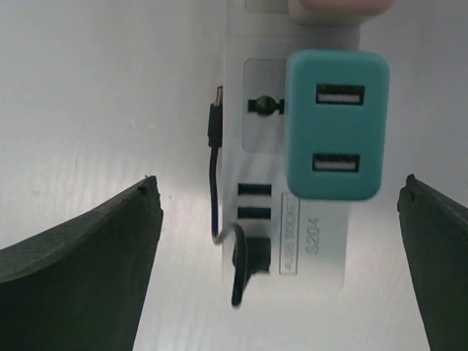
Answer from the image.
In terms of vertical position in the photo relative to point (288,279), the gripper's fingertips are further up.
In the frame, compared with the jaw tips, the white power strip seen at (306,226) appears lower.
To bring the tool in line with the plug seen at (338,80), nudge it right.
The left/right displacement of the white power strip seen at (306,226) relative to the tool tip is 1.0cm to the right.
